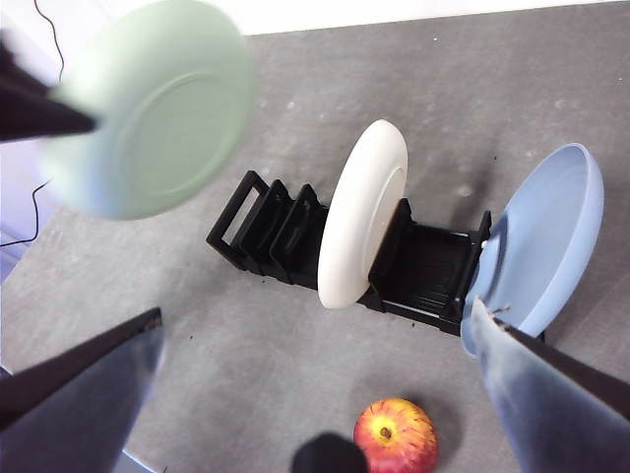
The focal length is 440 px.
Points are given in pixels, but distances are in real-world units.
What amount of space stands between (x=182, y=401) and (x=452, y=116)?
1.700ft

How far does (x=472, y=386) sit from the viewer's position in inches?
17.12

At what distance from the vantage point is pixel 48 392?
81 mm

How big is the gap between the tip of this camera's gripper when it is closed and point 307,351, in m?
0.403

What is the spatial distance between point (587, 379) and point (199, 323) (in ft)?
1.858

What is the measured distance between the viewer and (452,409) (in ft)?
1.414

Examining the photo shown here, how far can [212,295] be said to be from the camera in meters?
0.623

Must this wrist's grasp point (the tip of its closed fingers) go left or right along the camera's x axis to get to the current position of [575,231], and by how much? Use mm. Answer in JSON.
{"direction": "right", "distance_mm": 165}

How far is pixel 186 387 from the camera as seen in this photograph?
55.7cm

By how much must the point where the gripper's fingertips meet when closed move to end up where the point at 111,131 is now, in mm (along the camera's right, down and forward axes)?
(-123, -86, 126)

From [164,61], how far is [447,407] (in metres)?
0.385

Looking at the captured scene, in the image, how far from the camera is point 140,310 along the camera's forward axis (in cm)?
66.2

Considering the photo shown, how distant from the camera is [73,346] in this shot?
2.220 ft

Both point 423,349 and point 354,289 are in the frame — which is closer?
point 354,289

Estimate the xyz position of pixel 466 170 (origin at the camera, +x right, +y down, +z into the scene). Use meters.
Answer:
(0.183, -0.082, 0.568)

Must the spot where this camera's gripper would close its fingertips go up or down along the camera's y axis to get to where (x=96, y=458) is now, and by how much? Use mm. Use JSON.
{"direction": "down", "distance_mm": 22}

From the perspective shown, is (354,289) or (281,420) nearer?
(354,289)

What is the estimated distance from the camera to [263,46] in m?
0.921

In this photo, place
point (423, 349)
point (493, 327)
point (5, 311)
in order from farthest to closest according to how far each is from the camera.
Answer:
point (5, 311) > point (423, 349) > point (493, 327)

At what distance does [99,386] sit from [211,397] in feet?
1.565

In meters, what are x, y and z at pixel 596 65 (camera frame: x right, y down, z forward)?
(0.351, -0.218, 0.572)

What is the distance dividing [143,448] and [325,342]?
0.837ft

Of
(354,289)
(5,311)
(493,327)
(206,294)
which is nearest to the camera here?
(493,327)

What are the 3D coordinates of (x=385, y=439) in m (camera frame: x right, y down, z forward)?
(0.054, 0.176, 0.384)

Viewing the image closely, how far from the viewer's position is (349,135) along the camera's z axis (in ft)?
2.251

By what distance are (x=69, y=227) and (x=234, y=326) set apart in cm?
47.2
